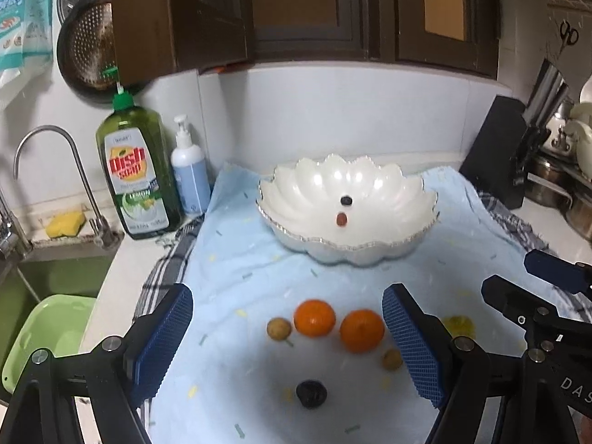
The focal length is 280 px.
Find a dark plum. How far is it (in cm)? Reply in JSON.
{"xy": [312, 393], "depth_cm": 21.3}
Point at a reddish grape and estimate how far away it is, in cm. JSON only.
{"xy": [341, 219], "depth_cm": 44.5}
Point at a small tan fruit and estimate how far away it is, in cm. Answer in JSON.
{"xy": [279, 329], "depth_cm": 28.0}
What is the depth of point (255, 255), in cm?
40.4
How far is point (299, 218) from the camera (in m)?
0.477
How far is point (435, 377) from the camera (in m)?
0.062
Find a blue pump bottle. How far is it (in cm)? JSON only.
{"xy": [191, 175], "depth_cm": 45.5}
